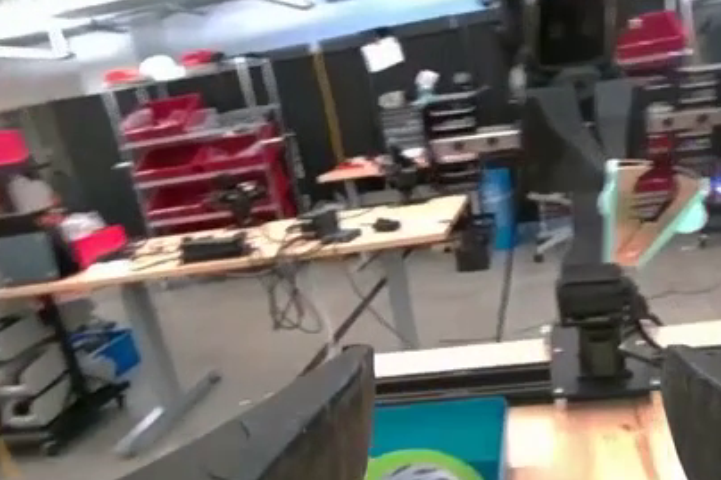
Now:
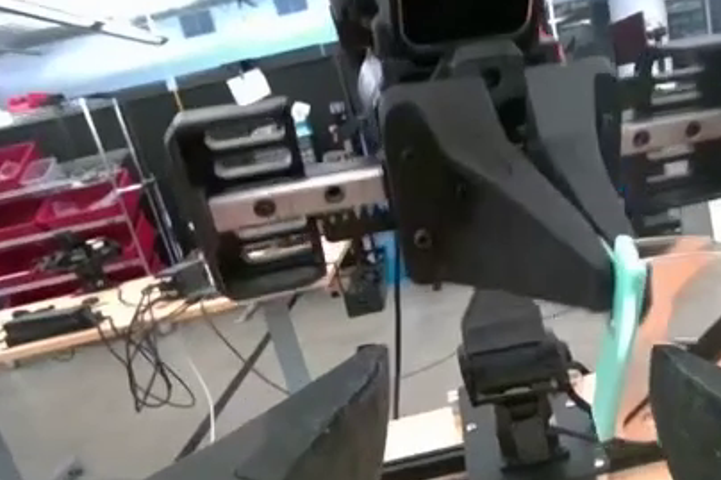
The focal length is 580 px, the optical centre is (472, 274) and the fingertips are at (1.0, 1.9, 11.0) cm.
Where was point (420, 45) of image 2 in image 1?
[545, 66]
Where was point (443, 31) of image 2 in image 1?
[558, 58]
